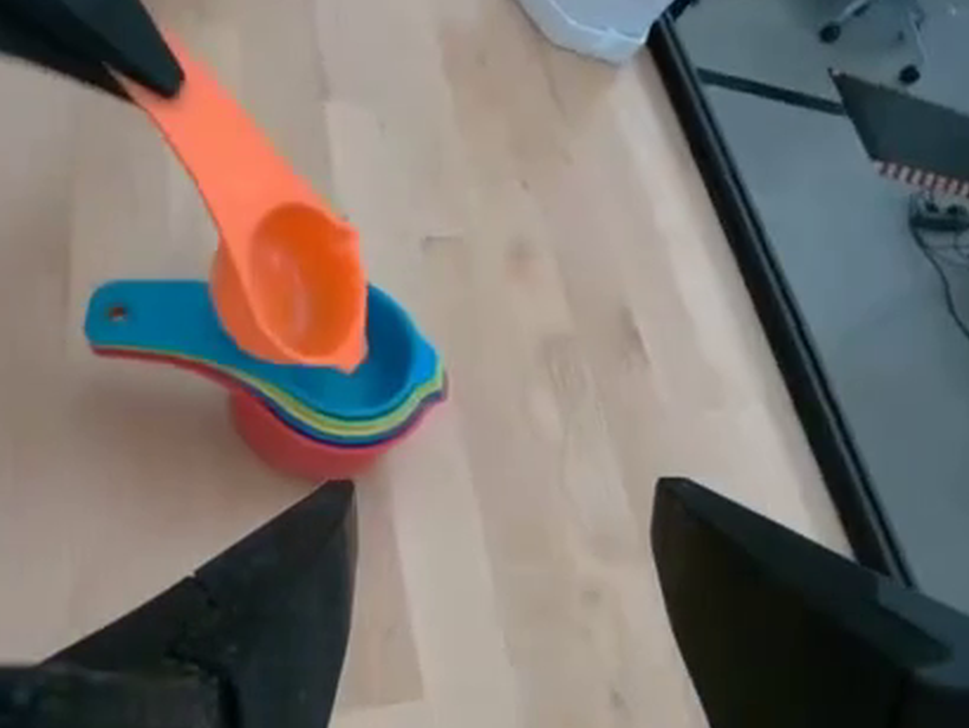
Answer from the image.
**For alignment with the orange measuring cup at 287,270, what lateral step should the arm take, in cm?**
left: 6.2 cm

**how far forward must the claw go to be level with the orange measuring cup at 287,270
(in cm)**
17.7 cm

